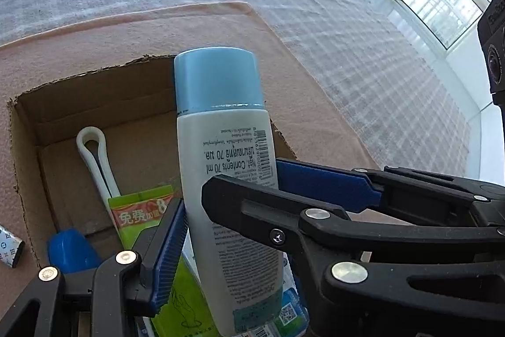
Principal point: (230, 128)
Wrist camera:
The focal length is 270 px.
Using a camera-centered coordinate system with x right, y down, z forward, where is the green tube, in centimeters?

(-3.1, 12.0, 13.7)

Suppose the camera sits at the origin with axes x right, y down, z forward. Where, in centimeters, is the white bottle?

(-0.4, -0.3, 11.4)

